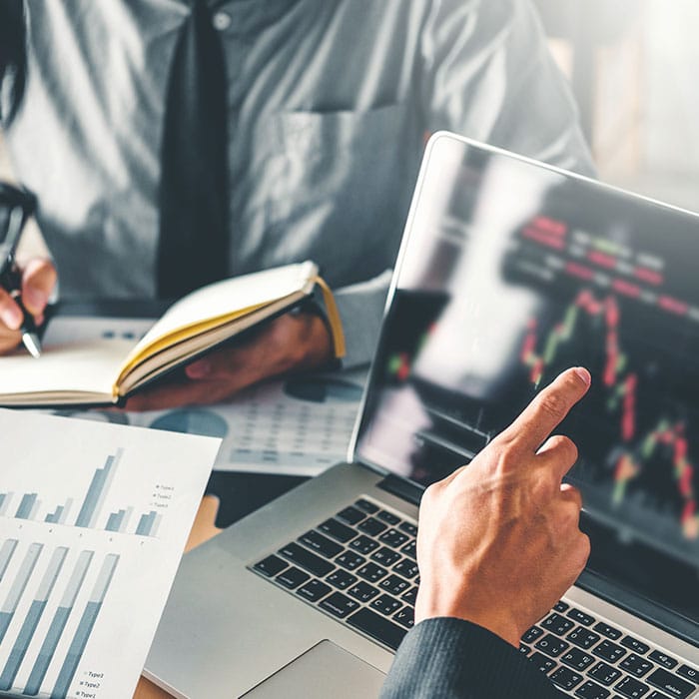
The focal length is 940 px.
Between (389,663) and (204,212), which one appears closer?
(389,663)

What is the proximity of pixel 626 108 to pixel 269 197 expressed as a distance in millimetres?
2029

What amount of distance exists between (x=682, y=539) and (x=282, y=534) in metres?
0.31

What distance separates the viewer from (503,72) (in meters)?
1.19

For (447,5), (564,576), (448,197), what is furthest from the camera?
(447,5)

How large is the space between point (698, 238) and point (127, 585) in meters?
0.47

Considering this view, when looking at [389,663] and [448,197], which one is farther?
[448,197]

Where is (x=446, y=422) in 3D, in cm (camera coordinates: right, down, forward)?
(8, 6, 80)

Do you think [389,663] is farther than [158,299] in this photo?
No

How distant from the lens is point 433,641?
566 mm

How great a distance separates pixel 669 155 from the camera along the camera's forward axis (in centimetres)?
307

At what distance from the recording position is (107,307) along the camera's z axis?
3.74 feet

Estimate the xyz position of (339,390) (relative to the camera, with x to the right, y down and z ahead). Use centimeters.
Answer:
(-1, 4, 101)

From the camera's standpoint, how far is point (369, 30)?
1263 millimetres

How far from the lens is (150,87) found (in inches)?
49.4

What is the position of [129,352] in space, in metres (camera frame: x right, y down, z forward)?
(-0.23, 0.00, 0.96)

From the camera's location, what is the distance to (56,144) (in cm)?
131

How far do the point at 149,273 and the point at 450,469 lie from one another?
0.68 metres

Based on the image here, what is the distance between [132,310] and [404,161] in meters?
0.47

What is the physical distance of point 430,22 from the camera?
1238 mm

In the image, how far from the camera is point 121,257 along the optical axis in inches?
52.3

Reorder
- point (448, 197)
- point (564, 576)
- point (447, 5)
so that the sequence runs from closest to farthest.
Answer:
point (564, 576)
point (448, 197)
point (447, 5)

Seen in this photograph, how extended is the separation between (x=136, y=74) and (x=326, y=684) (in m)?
0.90
